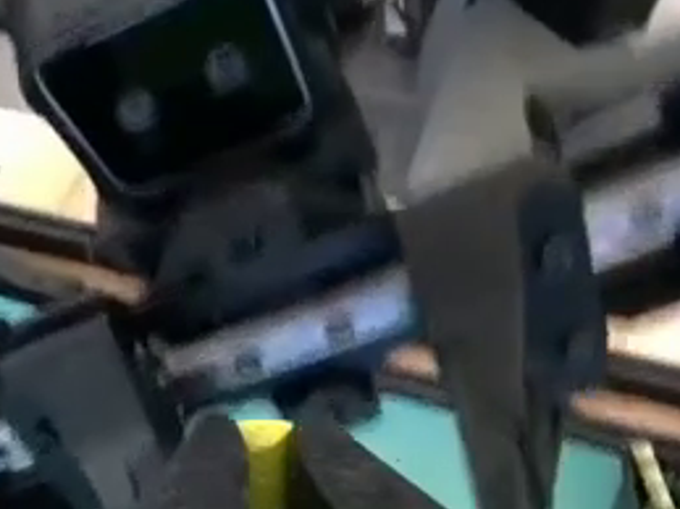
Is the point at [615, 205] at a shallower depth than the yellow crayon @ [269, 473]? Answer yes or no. No.
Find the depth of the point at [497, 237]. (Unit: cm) 15
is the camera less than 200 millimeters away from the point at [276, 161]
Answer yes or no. Yes.
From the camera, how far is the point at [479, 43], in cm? 240
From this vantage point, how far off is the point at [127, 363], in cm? 16
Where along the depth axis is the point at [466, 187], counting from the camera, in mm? 152
